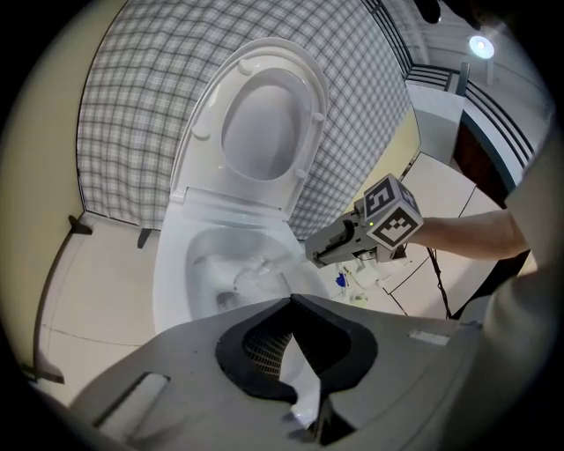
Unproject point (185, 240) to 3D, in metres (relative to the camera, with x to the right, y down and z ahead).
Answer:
(-0.192, 0.027, 0.224)

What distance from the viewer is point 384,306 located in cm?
103.3

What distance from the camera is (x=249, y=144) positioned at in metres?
0.343

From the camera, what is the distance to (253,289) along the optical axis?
16.72 inches

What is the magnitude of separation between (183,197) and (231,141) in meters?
0.196

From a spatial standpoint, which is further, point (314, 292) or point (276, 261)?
point (276, 261)

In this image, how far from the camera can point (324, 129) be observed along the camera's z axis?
613 mm

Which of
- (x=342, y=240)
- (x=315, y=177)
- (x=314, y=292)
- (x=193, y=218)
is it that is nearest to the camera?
(x=342, y=240)

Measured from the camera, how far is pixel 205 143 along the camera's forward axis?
25.0cm

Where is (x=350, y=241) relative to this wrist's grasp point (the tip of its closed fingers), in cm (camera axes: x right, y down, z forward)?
(11.0, -2.7, 11.2)

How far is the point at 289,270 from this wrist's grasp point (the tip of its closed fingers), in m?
0.268

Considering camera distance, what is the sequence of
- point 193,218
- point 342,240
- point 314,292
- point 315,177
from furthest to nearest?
1. point 315,177
2. point 314,292
3. point 193,218
4. point 342,240

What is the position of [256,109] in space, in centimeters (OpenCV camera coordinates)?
(-7.6, -32.9, 29.7)

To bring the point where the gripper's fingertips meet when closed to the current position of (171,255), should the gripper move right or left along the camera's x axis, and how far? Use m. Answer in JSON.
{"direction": "left", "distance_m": 0.199}

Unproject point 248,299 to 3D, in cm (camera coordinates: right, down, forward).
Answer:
(-12.5, 25.1, 42.0)

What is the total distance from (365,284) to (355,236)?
4.100ft

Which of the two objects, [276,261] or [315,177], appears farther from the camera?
[315,177]

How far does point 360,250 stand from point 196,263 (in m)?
0.384

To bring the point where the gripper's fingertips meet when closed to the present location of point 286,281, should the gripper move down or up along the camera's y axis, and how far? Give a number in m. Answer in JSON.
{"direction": "down", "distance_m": 0.107}

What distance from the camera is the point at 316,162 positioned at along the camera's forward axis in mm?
746

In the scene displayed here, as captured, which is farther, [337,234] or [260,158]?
[260,158]

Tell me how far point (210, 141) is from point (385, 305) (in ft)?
5.832

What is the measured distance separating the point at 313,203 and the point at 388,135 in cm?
89.9

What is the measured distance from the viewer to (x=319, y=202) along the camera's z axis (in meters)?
0.996

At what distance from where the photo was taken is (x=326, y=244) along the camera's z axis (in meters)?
0.248

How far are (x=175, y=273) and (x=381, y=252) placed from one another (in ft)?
1.068

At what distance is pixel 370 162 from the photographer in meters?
0.942
